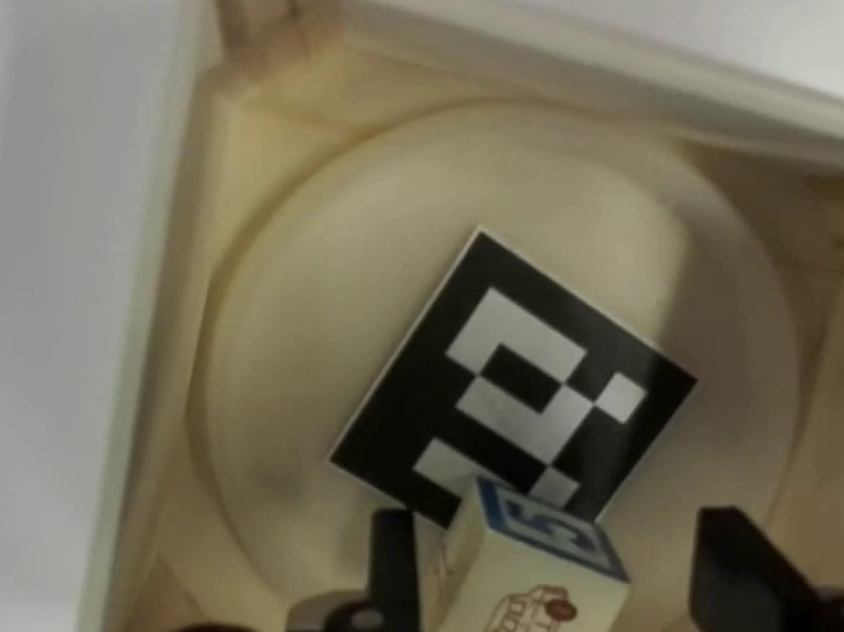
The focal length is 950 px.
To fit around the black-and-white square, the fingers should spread 5cm.
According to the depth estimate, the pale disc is 18cm from the camera.
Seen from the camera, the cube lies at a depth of 16cm.
